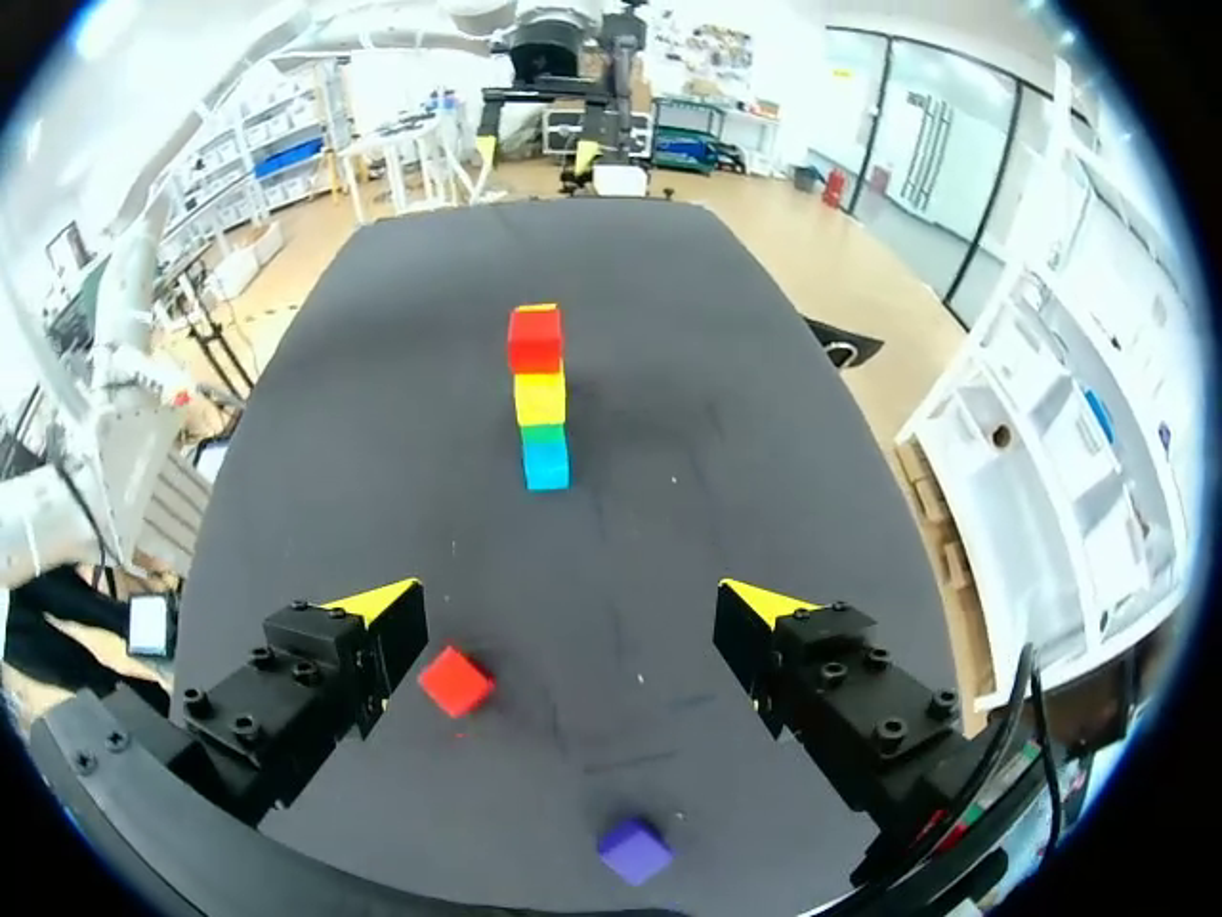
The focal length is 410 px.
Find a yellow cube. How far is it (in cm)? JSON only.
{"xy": [541, 400], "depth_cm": 24.6}
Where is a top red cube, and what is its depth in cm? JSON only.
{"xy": [537, 339], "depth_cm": 22.2}
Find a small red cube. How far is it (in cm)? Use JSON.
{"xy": [451, 679], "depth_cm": 18.9}
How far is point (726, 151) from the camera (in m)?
3.32
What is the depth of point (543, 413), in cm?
25.3
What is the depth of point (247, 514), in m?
0.27
